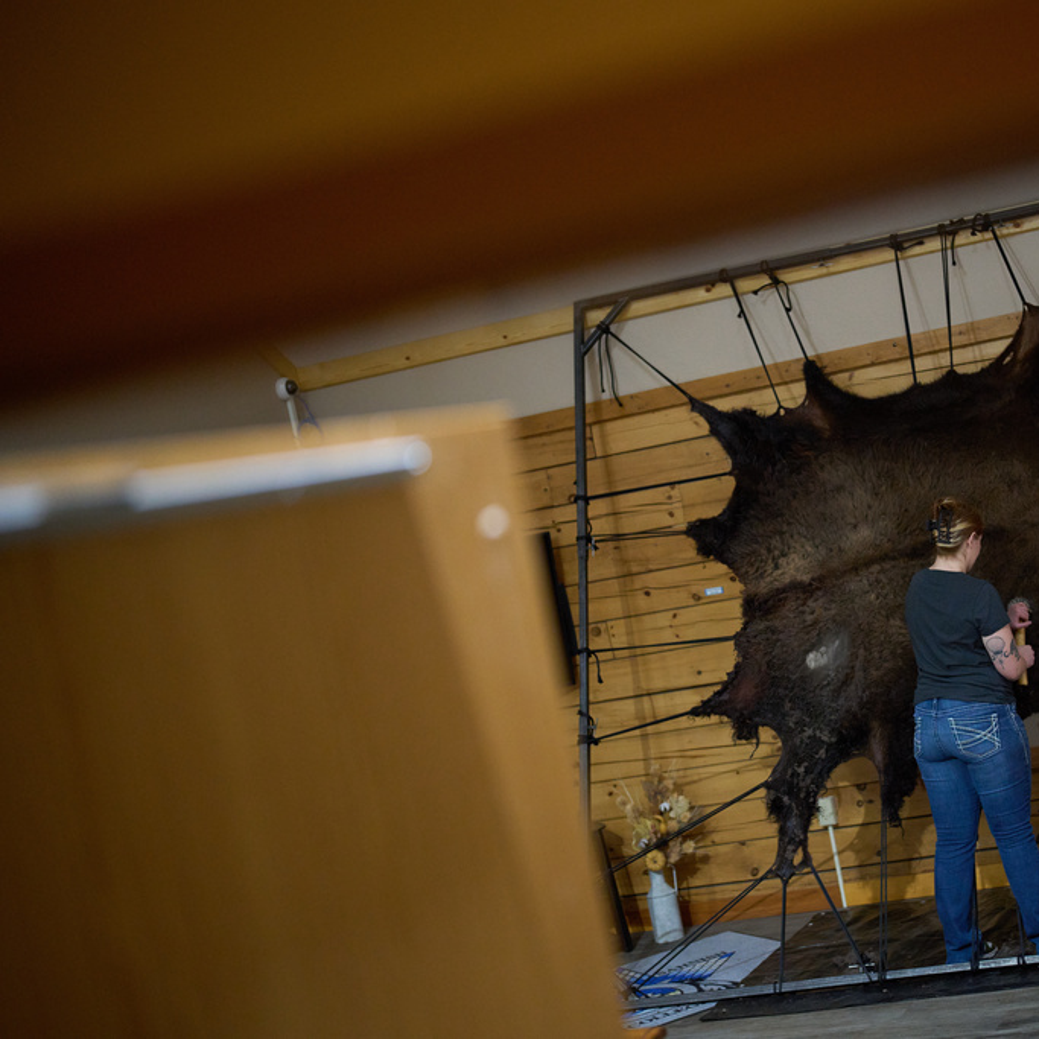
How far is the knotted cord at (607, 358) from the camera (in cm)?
929.9
